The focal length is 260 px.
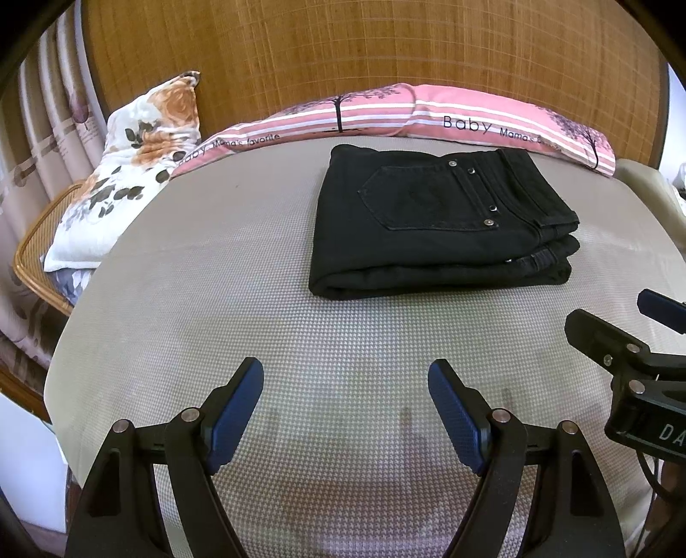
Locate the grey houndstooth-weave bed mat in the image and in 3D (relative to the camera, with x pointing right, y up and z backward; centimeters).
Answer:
[257,326], at (-7.1, -3.1, -20.9)

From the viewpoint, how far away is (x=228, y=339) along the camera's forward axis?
20.4 centimetres

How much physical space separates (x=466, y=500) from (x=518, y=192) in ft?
0.92

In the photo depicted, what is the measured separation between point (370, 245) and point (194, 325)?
0.573ft

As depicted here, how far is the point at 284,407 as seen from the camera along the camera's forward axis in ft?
0.54

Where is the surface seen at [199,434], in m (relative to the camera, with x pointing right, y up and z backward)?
(-0.045, -0.045, -0.064)

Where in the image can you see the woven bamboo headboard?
(343, 52)

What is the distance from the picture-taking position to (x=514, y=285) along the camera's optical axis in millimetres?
201

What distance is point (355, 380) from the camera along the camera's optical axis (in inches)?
6.80

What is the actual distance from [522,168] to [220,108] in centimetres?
72.5

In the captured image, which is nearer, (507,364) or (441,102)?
(507,364)

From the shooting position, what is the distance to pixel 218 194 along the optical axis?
1.241 feet

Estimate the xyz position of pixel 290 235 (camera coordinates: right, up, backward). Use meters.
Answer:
(-0.057, 0.058, -0.279)

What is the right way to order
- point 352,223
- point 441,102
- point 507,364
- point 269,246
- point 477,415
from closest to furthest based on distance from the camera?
point 477,415, point 507,364, point 352,223, point 269,246, point 441,102

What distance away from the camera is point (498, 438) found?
0.06m

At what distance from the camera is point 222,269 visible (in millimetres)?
260

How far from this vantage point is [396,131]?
0.42m

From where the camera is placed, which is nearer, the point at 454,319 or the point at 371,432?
the point at 371,432

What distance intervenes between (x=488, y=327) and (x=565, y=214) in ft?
0.46
